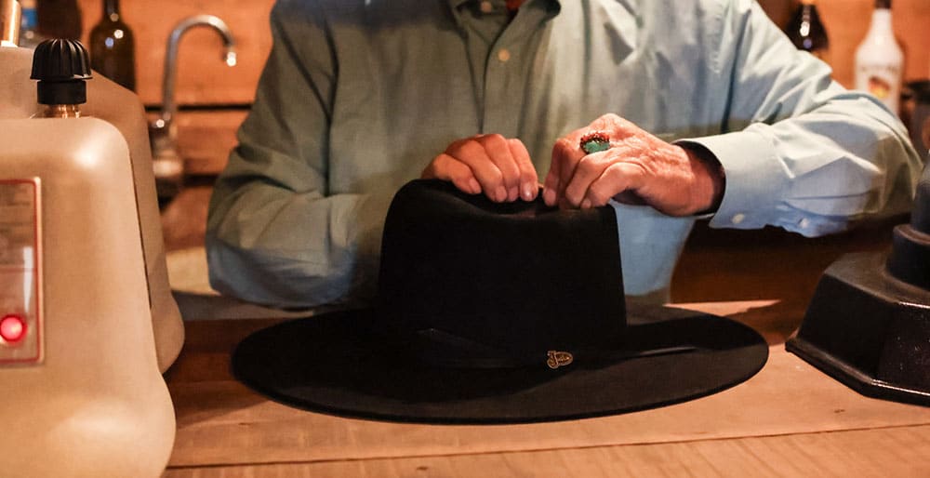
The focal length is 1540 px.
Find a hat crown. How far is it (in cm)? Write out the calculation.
Position in the image: (500, 273)
Edge pixels: (383, 251), (623, 298)
Size in the image = √((623 - 383)² + (298 - 251)²) = 245 px
Physical size ≈ 16.8 cm
Depth = focal length × physical size / size in the image = 1540 × 16.8 / 245 = 105.6 cm
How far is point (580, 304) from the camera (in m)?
1.07
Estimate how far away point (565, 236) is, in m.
1.06
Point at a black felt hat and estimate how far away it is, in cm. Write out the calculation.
Position in the image: (497, 325)
Edge pixels: (236, 348), (750, 329)
Size in the image = √((750 - 236)² + (348 - 329)²) = 514 px
Physical size ≈ 35.4 cm
Depth = focal length × physical size / size in the image = 1540 × 35.4 / 514 = 106.1 cm
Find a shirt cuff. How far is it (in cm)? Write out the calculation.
Position in the image: (746, 179)
Edge pixels: (735, 133), (759, 228)
Size in the image = √((759 - 735)² + (228 - 133)²) = 98 px
Physical size ≈ 8.3 cm
Depth = focal length × physical size / size in the image = 1540 × 8.3 / 98 = 130.4 cm
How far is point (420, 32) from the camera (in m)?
1.54
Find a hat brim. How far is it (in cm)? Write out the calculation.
Position in the image: (492, 392)
Edge pixels: (235, 374), (763, 363)
Size in the image = √((763 - 235)² + (374 - 363)²) = 528 px
Physical size ≈ 35.9 cm
Depth = focal length × physical size / size in the image = 1540 × 35.9 / 528 = 104.7 cm
